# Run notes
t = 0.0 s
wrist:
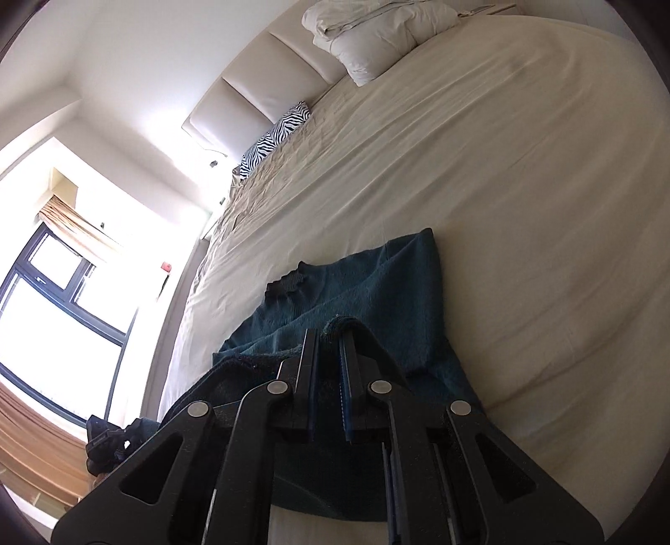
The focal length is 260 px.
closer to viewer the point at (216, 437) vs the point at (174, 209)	the point at (216, 437)
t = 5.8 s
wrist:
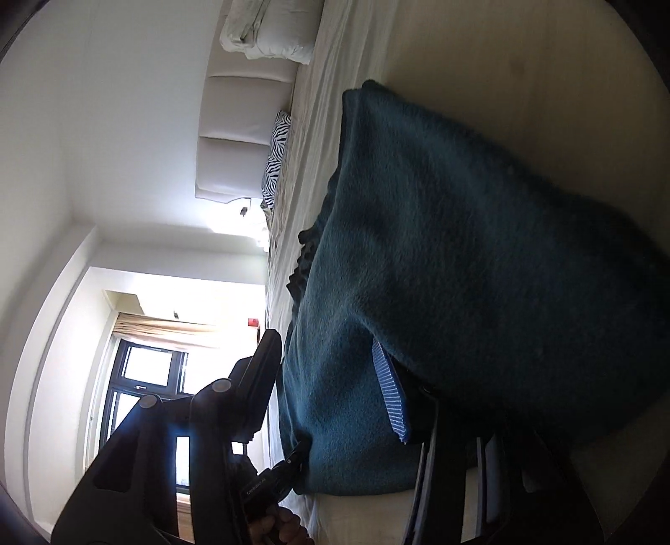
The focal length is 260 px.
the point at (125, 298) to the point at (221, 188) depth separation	44.3 cm
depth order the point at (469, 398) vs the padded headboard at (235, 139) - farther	the padded headboard at (235, 139)
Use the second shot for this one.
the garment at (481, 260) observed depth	8.8 cm
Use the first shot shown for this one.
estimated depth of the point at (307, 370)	8.9 cm
